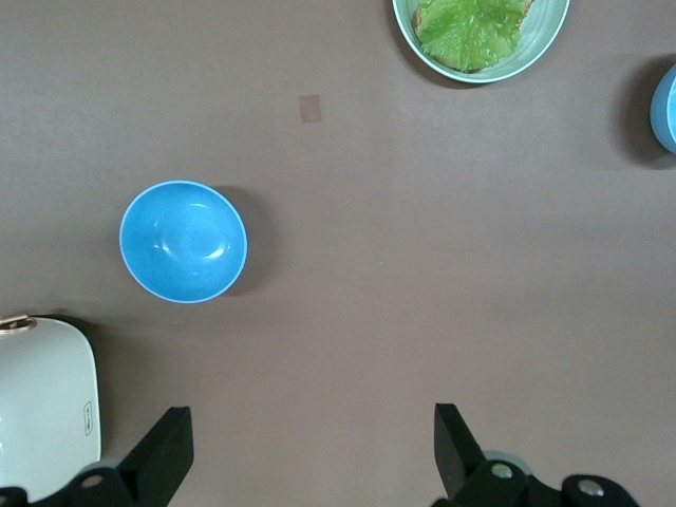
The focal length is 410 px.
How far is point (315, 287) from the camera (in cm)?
51.6
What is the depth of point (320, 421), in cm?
55.5
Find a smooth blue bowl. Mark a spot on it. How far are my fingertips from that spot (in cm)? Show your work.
Where the fingertips would meet: pixel (315, 412), depth ≈ 16.4 cm
Smooth blue bowl: pixel (182, 231), depth ≈ 48.1 cm
Ahead = object depth - fingertip depth = 48.1 - 16.4 = 31.7 cm
Right of the fingertips ≈ -17.7 cm
Down from the fingertips ≈ -9.3 cm
Distance = √(ahead² + right² + down²) = √(31.7² + (-17.7)² + (-9.3)²) = 37.5 cm
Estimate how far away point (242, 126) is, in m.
0.471
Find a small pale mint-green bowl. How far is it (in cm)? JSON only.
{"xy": [541, 26], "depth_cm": 45.7}
